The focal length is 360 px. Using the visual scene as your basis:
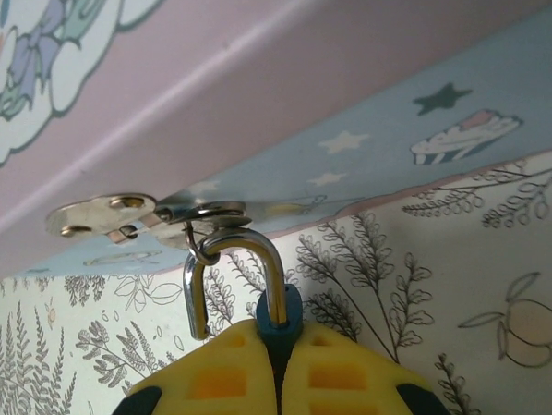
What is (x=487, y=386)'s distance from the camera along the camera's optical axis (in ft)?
0.251

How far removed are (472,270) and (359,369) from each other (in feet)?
0.114

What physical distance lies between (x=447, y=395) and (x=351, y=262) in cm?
3.8

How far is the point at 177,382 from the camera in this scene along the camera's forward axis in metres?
0.065

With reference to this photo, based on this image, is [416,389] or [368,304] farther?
[368,304]

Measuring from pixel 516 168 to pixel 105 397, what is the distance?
185 mm

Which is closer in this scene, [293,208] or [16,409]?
[293,208]

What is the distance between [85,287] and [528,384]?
0.632 ft

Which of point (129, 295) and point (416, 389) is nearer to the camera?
point (416, 389)

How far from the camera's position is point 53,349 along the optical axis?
0.204 metres

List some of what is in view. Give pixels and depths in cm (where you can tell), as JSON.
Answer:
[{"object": "padlock", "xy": [279, 317], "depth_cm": 8.6}, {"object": "box", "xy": [364, 68]}]

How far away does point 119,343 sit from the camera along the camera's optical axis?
163 mm

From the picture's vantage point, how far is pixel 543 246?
74 millimetres

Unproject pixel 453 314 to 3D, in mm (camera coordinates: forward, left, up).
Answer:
(82, -41, -24)

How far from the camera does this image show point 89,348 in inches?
7.07

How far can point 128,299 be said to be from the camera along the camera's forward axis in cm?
16.3

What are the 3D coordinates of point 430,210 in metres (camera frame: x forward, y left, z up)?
(0.088, -0.038, -0.001)

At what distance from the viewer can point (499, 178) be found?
8.0cm
